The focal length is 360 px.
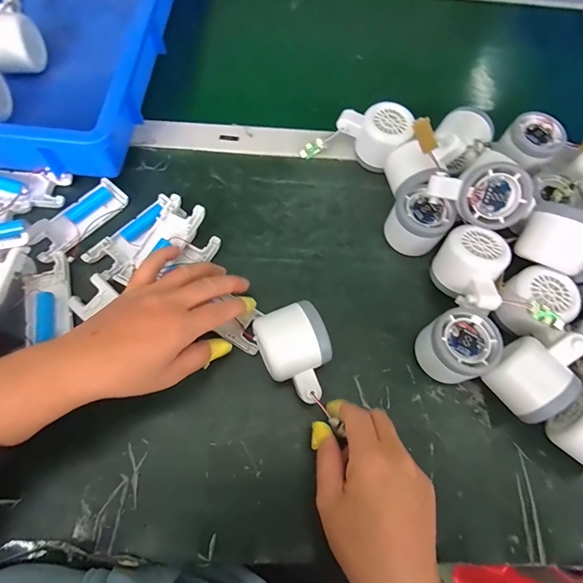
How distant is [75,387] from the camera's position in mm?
246

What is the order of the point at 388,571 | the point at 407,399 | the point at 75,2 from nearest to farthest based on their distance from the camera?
the point at 388,571 → the point at 407,399 → the point at 75,2

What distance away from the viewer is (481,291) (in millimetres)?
329

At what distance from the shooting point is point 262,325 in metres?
0.315

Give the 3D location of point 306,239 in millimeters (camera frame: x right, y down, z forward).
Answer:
(17, -58, 398)

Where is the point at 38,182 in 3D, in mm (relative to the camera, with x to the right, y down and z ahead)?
(-277, -119, 396)

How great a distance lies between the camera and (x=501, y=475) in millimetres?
316

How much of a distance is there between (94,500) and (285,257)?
0.273 metres

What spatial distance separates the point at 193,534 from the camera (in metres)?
0.288

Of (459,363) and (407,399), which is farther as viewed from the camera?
(407,399)

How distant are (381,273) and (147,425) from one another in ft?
0.885

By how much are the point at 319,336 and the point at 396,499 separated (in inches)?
5.13

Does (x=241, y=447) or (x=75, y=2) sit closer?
(x=241, y=447)

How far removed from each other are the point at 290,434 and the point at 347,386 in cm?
6.8

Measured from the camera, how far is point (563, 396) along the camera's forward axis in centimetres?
29.4

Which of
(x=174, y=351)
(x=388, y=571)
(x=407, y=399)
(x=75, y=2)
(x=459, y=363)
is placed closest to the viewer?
(x=388, y=571)

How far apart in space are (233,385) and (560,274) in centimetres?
32.3

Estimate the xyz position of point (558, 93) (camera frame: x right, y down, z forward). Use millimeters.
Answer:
(464, -345, 632)

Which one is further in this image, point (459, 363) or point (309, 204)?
point (309, 204)

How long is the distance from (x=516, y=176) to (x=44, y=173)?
1.552 ft

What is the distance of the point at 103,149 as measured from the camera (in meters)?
0.343

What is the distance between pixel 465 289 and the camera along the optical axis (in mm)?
351

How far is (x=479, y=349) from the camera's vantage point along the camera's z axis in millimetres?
313
